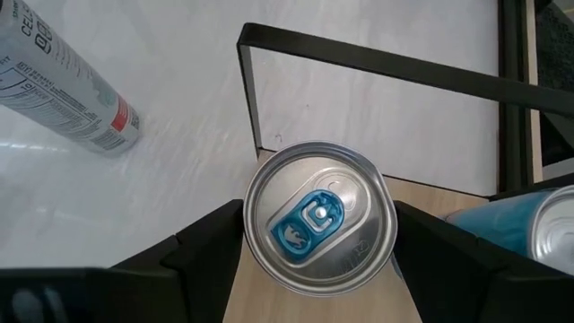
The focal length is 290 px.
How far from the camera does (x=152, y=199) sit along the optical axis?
0.275 meters

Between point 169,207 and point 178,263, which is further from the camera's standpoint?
point 169,207

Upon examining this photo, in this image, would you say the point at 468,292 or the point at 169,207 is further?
the point at 169,207

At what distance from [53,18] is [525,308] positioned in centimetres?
47.1

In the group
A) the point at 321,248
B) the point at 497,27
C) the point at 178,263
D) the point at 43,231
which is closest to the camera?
the point at 178,263

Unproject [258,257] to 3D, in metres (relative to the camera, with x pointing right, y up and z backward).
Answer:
(-0.009, -0.028, -0.084)

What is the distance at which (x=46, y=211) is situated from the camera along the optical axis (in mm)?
266

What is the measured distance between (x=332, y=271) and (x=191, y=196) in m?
0.220

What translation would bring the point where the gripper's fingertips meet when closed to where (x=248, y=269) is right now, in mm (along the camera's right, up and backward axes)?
(-42, -63, -109)

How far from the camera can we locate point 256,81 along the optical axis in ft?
1.060

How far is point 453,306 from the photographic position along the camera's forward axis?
0.070 m

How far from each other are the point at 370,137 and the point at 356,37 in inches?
5.22

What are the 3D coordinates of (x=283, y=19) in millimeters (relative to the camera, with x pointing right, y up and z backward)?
(-8, 175, -353)

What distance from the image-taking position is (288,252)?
0.086 metres

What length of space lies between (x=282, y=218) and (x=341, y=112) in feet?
0.804

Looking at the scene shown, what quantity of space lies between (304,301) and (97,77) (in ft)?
0.763

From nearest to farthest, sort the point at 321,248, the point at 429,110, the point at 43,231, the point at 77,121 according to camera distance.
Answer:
the point at 321,248, the point at 77,121, the point at 43,231, the point at 429,110

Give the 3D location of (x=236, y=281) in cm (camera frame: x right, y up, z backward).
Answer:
(-4.0, -8.9, -21.5)

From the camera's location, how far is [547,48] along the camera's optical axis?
62.1 cm

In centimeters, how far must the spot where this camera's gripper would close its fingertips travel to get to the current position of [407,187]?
15.9

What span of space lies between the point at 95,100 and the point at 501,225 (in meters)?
0.270

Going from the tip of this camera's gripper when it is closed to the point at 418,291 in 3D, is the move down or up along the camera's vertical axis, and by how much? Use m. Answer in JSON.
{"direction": "down", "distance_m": 0.019}

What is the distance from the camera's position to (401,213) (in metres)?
0.094

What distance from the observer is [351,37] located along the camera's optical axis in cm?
35.0

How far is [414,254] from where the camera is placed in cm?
8.6

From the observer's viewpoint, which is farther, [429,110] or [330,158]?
[429,110]

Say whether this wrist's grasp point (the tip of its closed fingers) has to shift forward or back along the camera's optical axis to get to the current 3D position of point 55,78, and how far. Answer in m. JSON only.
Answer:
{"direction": "forward", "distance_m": 0.074}
